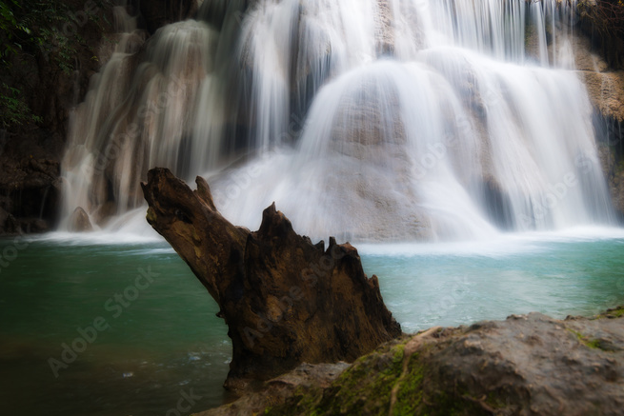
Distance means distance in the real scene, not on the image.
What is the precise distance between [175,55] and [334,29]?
393cm

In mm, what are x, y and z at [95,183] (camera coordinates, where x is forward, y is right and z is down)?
(11750, -4598, -555)

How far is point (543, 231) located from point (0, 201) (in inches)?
415

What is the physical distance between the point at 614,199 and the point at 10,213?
483 inches

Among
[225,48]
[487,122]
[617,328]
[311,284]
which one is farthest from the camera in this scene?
[225,48]

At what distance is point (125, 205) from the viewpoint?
37.7 ft

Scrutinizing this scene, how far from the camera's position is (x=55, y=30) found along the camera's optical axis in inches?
457

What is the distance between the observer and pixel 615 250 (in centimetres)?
788

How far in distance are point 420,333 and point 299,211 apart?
264 inches

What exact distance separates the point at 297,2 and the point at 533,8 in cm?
694

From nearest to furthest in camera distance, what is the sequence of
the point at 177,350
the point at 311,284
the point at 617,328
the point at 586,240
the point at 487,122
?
the point at 617,328
the point at 311,284
the point at 177,350
the point at 586,240
the point at 487,122

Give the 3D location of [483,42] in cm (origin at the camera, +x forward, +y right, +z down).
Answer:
(1474, 492, -475)

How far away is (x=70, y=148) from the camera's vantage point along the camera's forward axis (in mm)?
12388

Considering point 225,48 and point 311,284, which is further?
point 225,48

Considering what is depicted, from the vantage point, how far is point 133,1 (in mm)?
15308

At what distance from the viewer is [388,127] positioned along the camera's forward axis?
9962 millimetres

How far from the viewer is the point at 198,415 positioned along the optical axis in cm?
230

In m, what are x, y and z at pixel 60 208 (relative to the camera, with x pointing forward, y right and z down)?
(11.28, -5.10, -0.01)

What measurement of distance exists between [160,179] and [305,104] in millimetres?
8625

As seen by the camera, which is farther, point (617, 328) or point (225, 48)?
point (225, 48)

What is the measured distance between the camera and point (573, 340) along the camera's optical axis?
64.3 inches

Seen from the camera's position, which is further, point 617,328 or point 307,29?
point 307,29

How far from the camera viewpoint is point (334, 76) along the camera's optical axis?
11675 mm
